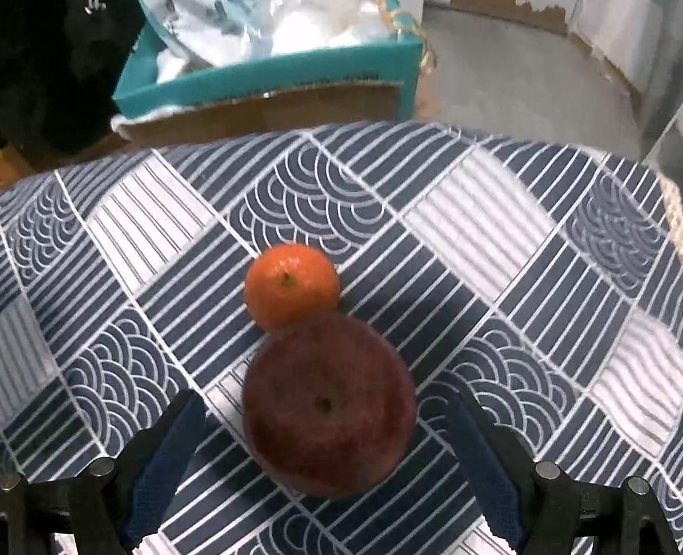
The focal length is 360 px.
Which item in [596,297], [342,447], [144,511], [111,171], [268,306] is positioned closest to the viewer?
[144,511]

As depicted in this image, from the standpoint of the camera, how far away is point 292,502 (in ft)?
0.486

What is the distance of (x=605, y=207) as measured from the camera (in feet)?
0.644

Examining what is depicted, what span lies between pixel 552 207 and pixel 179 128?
0.389m

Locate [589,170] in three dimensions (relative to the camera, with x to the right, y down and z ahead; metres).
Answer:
(0.177, -0.080, 0.202)

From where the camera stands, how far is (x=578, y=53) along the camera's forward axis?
103.8cm

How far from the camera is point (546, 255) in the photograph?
0.194 metres

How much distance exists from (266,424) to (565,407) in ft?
0.511

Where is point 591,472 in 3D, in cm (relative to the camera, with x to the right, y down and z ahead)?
(14.1, 10.3, 13.9)

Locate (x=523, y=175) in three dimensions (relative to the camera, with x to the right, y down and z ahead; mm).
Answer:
(117, -67, 201)

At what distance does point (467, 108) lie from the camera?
0.810 meters

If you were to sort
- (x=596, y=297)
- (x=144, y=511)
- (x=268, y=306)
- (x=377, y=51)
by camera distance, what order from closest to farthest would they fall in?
(x=144, y=511), (x=268, y=306), (x=596, y=297), (x=377, y=51)

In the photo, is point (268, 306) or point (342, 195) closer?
point (268, 306)

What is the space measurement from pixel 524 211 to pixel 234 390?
0.198m

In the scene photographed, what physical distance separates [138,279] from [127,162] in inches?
3.54

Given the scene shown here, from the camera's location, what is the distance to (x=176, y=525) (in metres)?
0.139

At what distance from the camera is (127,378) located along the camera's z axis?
6.80 inches

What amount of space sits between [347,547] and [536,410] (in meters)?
0.120

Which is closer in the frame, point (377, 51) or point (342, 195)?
point (342, 195)

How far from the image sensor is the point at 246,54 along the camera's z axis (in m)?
0.358

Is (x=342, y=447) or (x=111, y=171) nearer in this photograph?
(x=342, y=447)

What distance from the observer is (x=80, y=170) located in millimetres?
213

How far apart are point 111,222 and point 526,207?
27.0 cm
